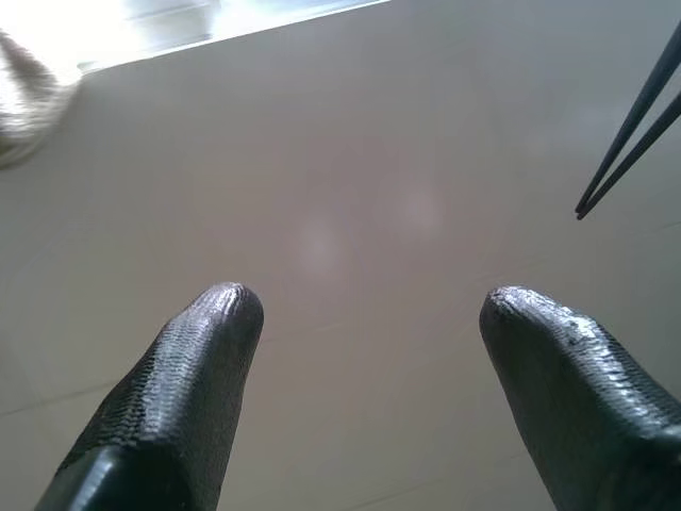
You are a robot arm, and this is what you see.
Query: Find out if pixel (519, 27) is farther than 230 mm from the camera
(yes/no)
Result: yes
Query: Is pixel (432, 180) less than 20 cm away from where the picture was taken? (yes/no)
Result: no
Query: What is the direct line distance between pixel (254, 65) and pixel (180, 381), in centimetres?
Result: ~28.5 cm
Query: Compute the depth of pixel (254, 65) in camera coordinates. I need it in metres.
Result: ~0.302 m
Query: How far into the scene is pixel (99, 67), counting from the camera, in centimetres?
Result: ~28.4 cm
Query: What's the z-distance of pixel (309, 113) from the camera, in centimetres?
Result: ~32.0 cm
